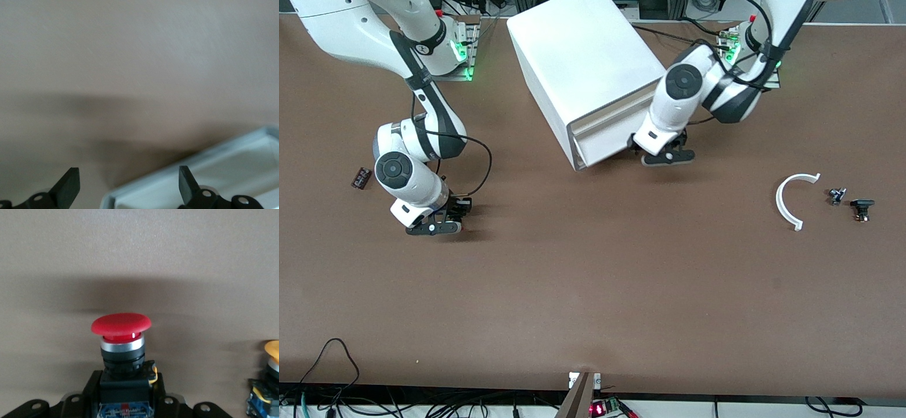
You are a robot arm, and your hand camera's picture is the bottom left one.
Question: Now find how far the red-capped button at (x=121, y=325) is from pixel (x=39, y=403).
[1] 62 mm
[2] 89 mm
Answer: [1] 62 mm

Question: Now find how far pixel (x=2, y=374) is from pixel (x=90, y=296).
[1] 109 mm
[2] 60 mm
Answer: [1] 109 mm

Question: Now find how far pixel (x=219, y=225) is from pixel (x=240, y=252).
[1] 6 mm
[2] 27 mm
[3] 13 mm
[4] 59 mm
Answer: [2] 27 mm

